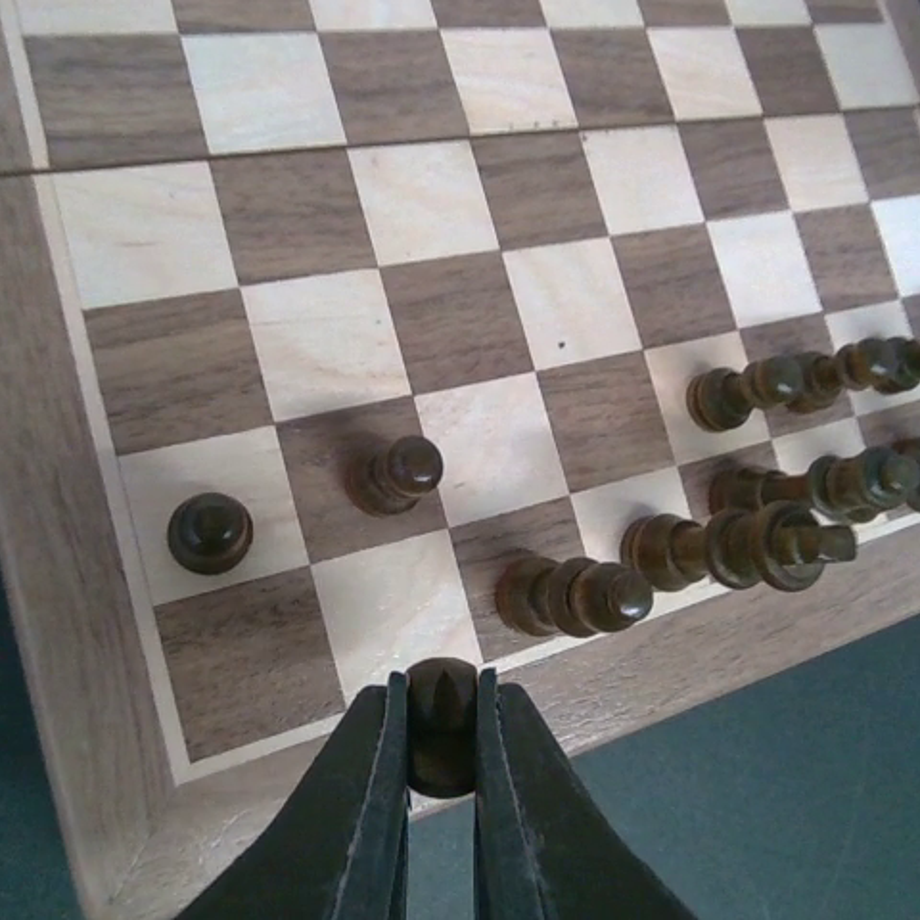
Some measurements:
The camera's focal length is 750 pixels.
Operator: How wide is the corner square @ (144, 229) from the gripper's point of view?
1: 0.015 m
2: 0.004 m
3: 0.007 m
4: 0.030 m
Robot: 4: 0.030 m
Operator: which one is more distant the corner square @ (144, 229) or the dark pawn @ (209, 526)
1: the corner square
2: the dark pawn
Robot: 1: the corner square
Operator: How far does the camera sit from the board @ (315, 230)?
1: 0.085 m
2: 0.312 m
3: 0.163 m
4: 0.044 m
Robot: 3: 0.163 m
